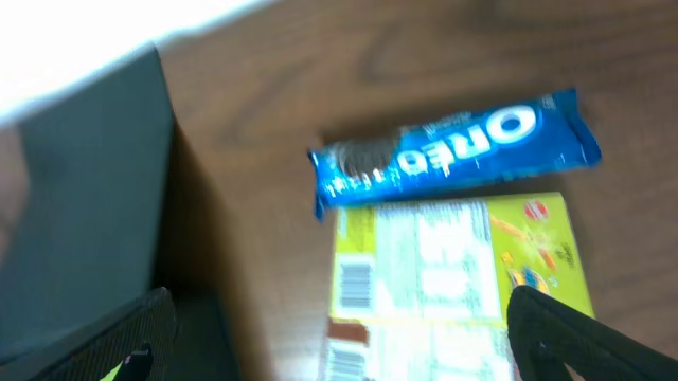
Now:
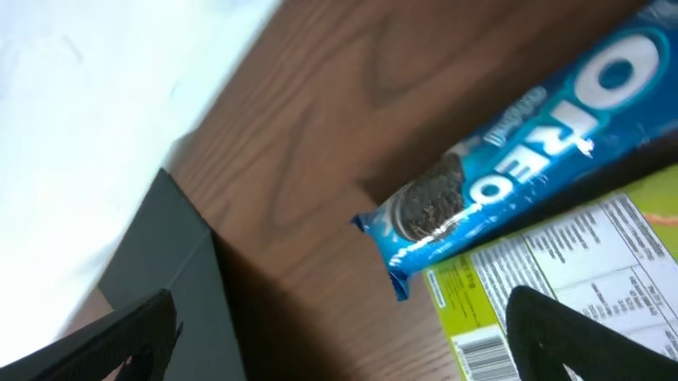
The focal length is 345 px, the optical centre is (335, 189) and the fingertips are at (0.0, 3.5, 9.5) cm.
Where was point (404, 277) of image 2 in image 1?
[325, 203]
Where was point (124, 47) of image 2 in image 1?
out of view
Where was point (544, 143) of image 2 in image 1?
[456, 145]
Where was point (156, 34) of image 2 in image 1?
out of view
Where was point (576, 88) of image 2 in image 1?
[488, 121]
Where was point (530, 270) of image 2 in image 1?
[410, 227]
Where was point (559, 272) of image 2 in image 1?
[428, 233]
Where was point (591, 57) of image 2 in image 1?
[503, 108]
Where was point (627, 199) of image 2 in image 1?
[484, 203]
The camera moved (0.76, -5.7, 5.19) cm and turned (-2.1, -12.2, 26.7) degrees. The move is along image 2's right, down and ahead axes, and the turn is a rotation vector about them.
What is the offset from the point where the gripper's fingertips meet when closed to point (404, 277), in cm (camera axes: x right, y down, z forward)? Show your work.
In image 1: (325, 203)
Lens distortion: small
Without the rotation = (325, 203) rotated by (2.1, 12.2, -26.7) degrees = (401, 177)
Parallax in y = 177 − 277 = -100 px
Pixels from centre = 177 − 189 = -12 px
Depth = (focal length × move down − pixels from centre × move ahead) ÷ parallax = (345 × (-5.7) − (-12) × 5.19) ÷ (-100) = (-1966.5 − (-62.28)) ÷ (-100) = -1904.22 ÷ (-100) = 19.0 cm
Right of the camera = (x − centre x) × depth ÷ focal length = (404 − 335) × 19.0 ÷ 345 = 3.8 cm
Down from the camera = (y − centre y) × depth ÷ focal length = (277 − 189) × 19.0 ÷ 345 = 4.8 cm
From the fingertips = (right, down, depth) − fingertips = (3.8, 4.8, 19.0) − (0.0, 3.5, 9.5) = (3.8, 1.3, 9.5) cm
Is that point where the fingertips would close? no
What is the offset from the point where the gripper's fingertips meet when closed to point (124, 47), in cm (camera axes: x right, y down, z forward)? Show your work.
In image 1: out of view, so can't triangulate
Estimated depth ≈ 22.9 cm
Right of the camera ≈ -14.2 cm
Down from the camera ≈ -9.6 cm
From the fingertips = (right, down, depth) − fingertips = (-14.2, -9.6, 22.9) − (0.0, 3.5, 9.5) = (-14.2, -13.1, 13.4) cm
Is that point where the fingertips would close? no
